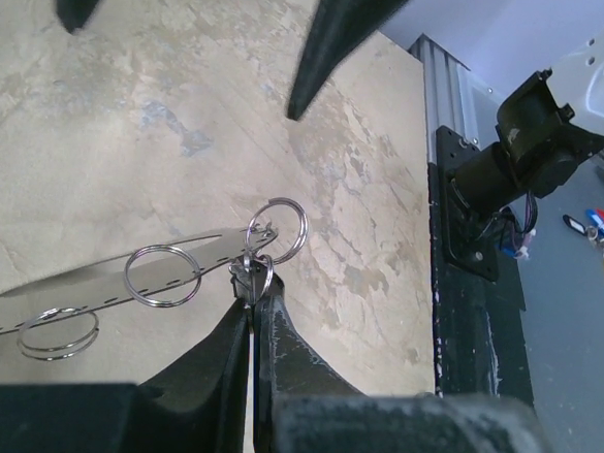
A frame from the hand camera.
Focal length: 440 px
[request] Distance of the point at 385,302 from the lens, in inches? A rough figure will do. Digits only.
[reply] 15
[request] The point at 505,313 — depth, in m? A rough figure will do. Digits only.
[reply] 0.45
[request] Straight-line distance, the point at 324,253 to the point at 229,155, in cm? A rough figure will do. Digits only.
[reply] 11
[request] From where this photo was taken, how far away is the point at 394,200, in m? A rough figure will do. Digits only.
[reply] 0.45
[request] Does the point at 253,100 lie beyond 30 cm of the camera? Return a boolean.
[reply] true
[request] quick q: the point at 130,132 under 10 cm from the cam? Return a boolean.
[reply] false
